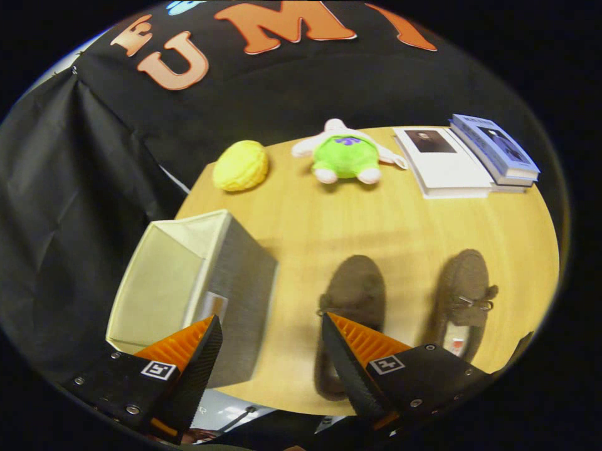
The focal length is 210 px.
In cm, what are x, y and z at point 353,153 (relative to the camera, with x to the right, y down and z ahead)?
(10.4, -15.7, 36.5)

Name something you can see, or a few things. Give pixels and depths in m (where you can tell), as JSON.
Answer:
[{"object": "yellow knitted ball", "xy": [241, 166], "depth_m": 0.470}, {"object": "wooden table", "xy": [394, 225], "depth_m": 0.347}, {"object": "grey fabric storage box", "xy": [237, 295], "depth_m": 0.240}, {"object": "white book", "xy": [442, 161]}]

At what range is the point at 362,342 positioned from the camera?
0.314ft

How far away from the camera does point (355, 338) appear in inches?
3.98

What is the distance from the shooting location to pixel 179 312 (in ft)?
1.04

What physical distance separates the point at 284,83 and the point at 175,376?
74.1 cm

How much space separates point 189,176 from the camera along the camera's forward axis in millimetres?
918

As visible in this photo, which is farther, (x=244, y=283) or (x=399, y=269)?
(x=399, y=269)

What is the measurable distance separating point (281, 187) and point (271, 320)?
1.163 ft

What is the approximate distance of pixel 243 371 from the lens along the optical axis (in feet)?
0.72

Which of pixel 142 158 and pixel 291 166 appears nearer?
pixel 291 166

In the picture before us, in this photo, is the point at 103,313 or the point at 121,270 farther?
the point at 121,270

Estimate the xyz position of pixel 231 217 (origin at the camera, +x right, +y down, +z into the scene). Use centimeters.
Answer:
(-8.7, -1.2, 25.0)

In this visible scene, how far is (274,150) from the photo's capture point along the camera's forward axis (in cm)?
63.6

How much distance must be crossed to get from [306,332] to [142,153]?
41.38 inches

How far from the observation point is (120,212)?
63.4cm

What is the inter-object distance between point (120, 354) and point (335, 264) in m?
0.33

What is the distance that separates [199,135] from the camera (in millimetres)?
715
